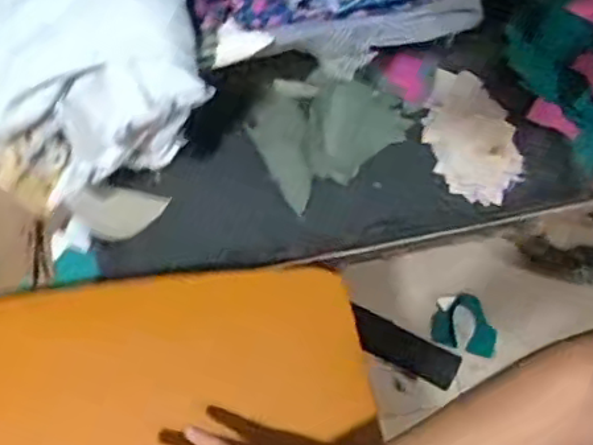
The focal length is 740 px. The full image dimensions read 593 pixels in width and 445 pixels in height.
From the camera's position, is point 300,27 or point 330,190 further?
point 330,190

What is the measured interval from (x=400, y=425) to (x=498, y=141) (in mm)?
664

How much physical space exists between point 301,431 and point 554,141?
1.493 feet

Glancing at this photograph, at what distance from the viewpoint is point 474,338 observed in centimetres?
138.1

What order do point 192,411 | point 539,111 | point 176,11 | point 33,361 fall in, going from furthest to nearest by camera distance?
1. point 539,111
2. point 33,361
3. point 192,411
4. point 176,11

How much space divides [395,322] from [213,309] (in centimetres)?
79.0

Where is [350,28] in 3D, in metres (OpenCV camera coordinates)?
(0.041, -0.149, 0.564)

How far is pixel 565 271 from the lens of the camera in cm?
140.5

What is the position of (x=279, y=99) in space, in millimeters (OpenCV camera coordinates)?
(-18, -132, 794)

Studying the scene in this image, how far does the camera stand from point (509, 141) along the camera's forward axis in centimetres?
82.0

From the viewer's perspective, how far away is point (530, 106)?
2.797ft

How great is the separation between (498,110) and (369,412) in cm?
41.5

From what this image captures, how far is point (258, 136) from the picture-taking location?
0.81 metres

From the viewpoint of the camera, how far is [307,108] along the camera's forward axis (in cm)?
79.8

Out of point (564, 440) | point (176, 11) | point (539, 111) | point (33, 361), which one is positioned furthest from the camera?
point (539, 111)

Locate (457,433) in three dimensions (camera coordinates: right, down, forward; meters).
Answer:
(0.096, 0.127, 0.440)

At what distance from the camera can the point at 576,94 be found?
871 mm

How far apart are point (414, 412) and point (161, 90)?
98.5 cm

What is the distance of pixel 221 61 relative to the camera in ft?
1.91

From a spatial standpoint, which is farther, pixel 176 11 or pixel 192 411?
pixel 192 411

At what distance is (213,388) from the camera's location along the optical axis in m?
0.63

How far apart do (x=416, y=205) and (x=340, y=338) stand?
0.23 m

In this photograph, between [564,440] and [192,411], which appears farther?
[192,411]
